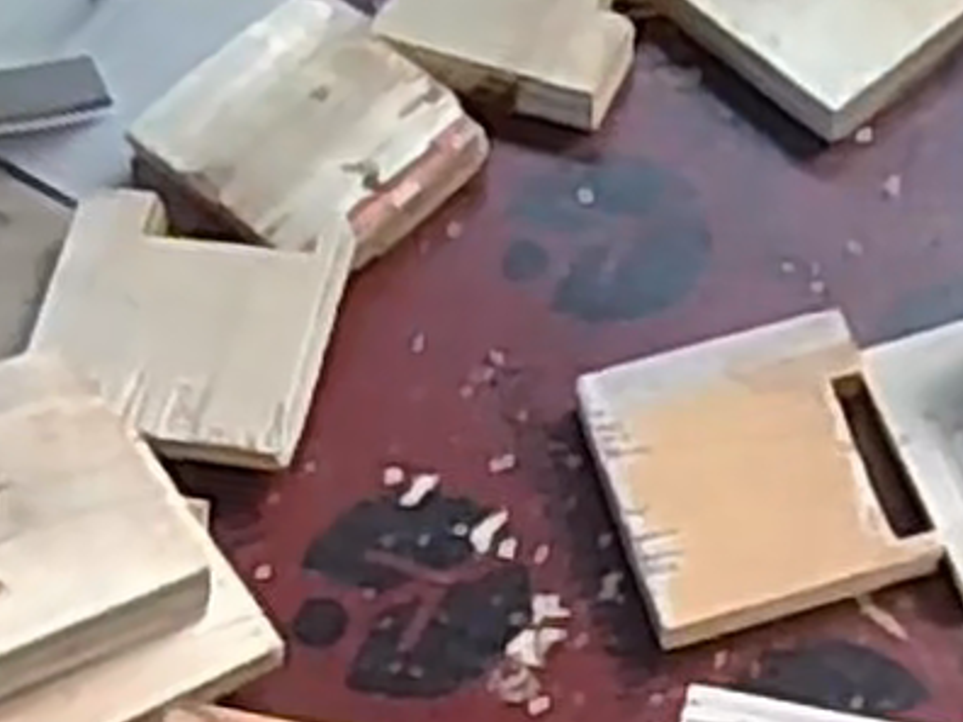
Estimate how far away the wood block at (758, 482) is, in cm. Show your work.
Edges: (654, 634), (936, 539)
Real size ≈ 9.0 cm
Apparent size = √((936 - 654)² + (634 - 539)²) = 298 px
Focal length ≈ 1860 px
Distance = focal length × real size / apparent size = 1860 × 9.0 / 298 = 56.2 cm
